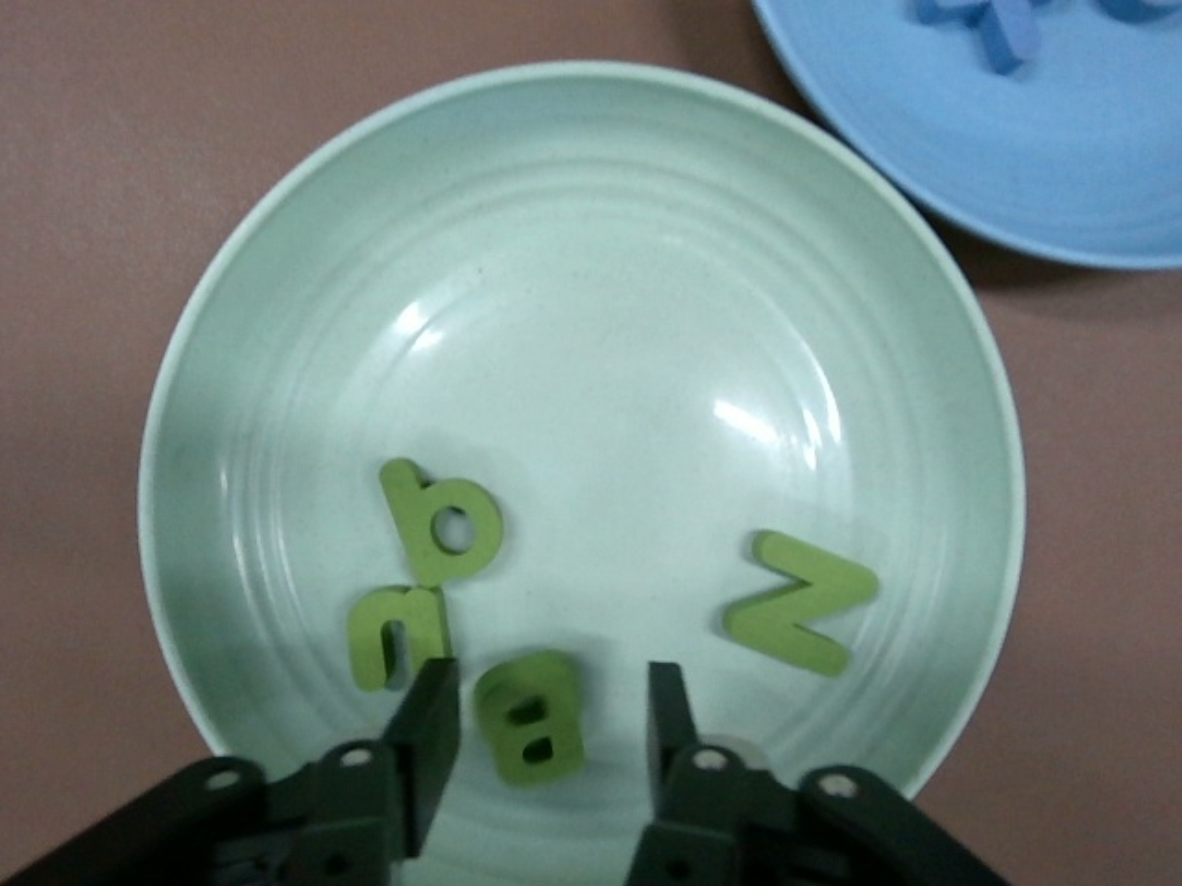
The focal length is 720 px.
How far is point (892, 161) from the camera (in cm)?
16.5
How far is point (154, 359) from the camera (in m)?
0.180
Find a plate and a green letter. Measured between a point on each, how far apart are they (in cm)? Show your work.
Plate: pixel (610, 242), depth ≈ 18.0 cm
Green letter: pixel (525, 711), depth ≈ 17.7 cm
Difference across the image ≈ 11.9 cm
Depth difference = 18.0 - 17.7 = 0.3 cm
Total distance = √(difference across the image² + depth difference²) = √(11.9² + 0.3²) = 11.9 cm
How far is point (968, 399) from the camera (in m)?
0.168
